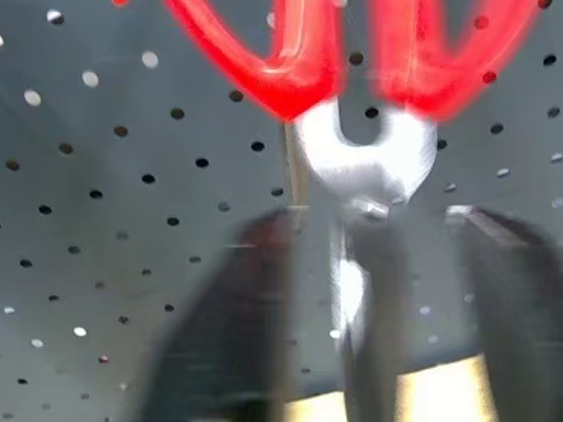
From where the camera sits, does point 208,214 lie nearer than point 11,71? Nope.
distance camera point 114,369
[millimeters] 337 millimetres.
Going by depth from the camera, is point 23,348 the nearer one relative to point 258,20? Nope.
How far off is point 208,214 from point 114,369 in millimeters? 123 millimetres.
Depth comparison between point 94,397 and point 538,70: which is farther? Point 94,397.
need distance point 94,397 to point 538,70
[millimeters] 292 millimetres.
